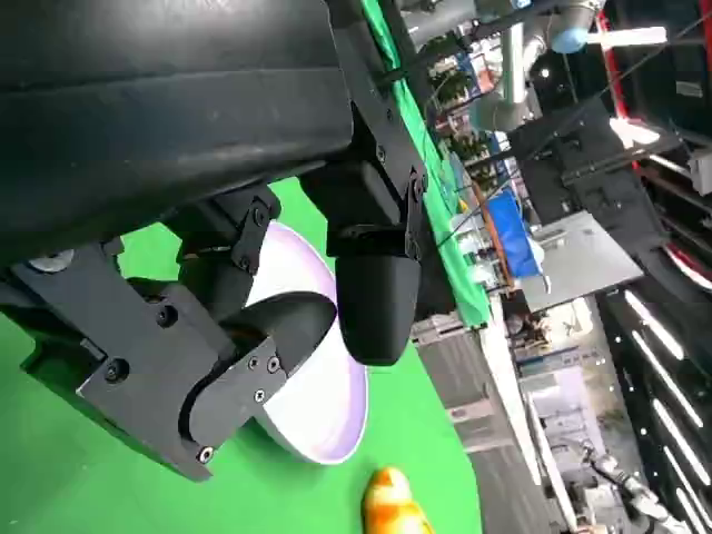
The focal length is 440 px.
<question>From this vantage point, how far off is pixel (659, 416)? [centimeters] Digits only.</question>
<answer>552.0</answer>
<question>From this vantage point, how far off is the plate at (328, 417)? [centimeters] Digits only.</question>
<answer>36.5</answer>
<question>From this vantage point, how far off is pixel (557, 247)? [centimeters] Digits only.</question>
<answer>162.2</answer>
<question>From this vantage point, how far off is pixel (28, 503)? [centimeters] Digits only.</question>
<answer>16.1</answer>
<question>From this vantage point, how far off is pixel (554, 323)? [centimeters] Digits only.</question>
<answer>610.9</answer>
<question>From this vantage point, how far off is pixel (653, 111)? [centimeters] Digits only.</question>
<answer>574.9</answer>
